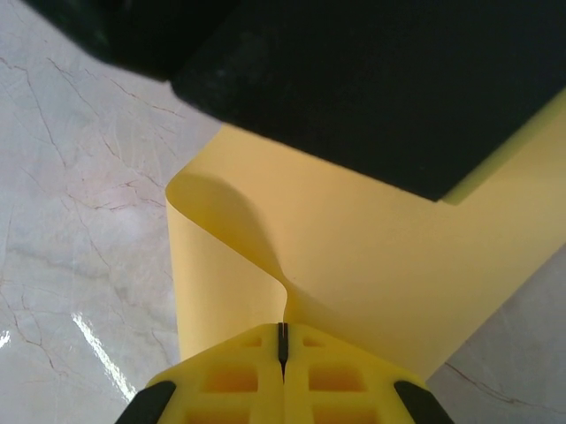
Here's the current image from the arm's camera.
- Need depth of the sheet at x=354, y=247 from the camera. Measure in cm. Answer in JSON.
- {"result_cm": 9.1}
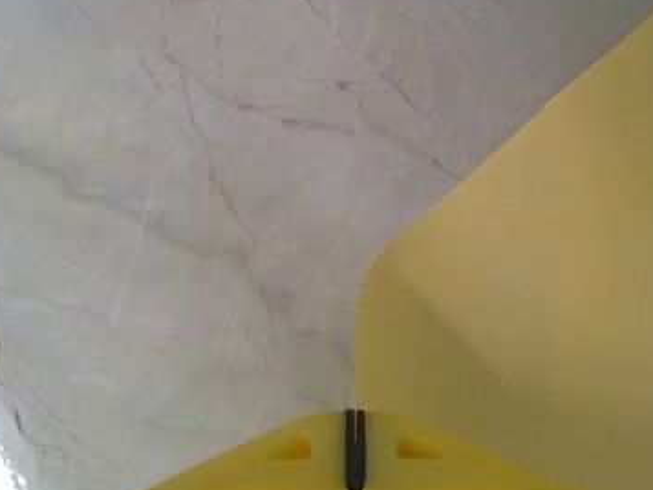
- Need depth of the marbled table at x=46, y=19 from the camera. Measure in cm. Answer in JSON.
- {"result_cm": 13.7}
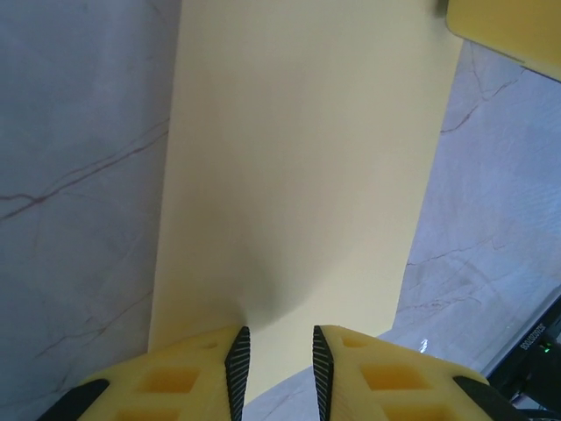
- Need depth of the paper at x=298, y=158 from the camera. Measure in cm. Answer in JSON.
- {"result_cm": 8.1}
